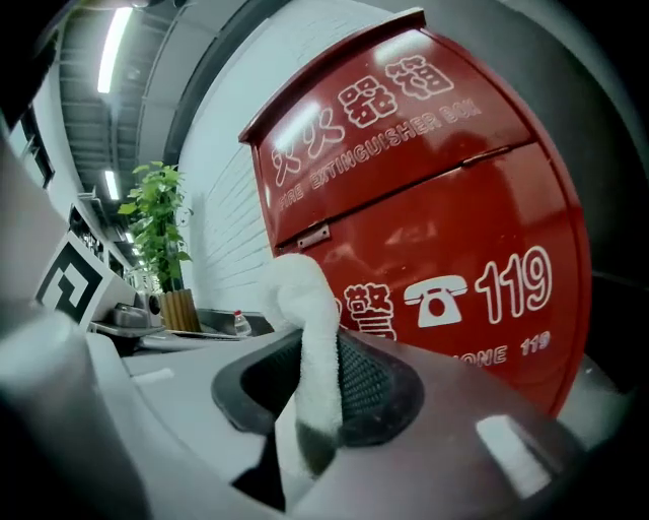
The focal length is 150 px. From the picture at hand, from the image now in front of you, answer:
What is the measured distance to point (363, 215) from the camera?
134mm

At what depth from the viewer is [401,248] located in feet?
0.38

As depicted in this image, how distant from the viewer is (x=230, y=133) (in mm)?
733

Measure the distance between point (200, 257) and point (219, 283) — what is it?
0.48 meters

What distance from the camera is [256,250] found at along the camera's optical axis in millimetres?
633

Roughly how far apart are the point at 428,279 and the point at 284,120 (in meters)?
0.27

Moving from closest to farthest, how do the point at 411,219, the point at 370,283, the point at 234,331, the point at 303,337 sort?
the point at 303,337, the point at 411,219, the point at 370,283, the point at 234,331

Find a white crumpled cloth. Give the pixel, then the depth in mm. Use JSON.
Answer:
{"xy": [304, 305], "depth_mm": 98}

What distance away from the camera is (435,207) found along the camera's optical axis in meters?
0.10

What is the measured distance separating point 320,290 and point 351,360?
0.155ft

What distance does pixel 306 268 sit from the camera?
4.17 inches

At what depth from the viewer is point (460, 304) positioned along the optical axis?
3.58 inches

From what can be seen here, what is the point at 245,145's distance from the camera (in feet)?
2.09

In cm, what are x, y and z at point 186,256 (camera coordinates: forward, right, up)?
(112.9, -126.3, -2.3)

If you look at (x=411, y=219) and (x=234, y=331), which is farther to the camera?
(x=234, y=331)

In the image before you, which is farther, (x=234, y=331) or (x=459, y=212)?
(x=234, y=331)

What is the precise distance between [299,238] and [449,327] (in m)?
0.17

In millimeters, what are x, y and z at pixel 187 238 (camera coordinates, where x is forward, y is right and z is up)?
(1472, -1634, 190)
